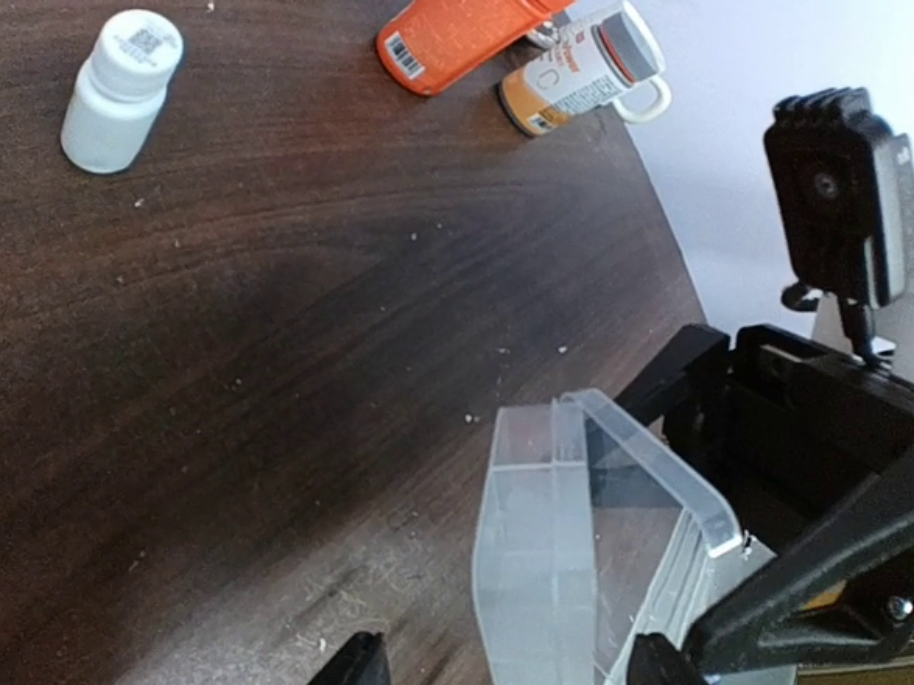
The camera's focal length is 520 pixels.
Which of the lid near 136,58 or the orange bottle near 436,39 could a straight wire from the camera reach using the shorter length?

The lid.

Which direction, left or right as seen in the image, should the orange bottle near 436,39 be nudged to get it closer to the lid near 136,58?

Left.

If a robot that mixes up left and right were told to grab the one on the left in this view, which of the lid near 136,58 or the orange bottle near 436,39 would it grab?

The orange bottle.

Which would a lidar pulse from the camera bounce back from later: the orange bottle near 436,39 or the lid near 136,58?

The orange bottle.

